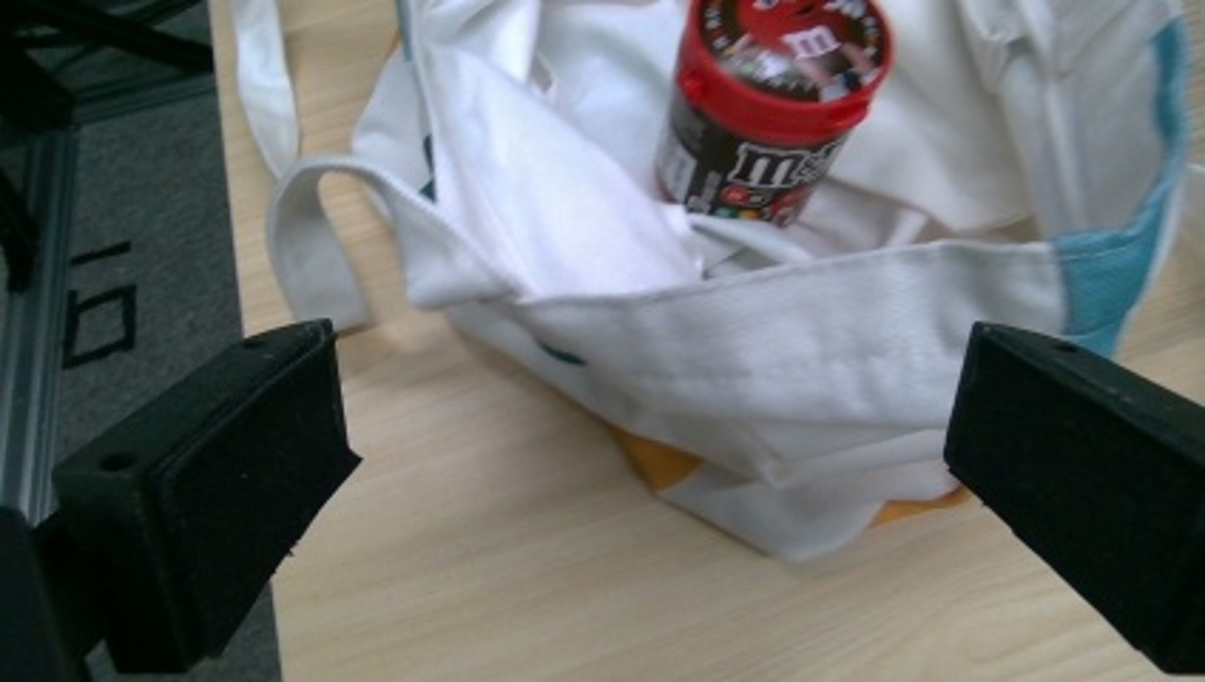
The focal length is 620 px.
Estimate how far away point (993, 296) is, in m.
0.123
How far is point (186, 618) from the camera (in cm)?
6.1
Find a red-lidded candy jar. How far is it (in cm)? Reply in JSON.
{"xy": [768, 98], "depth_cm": 17.9}
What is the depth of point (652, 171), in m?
0.266
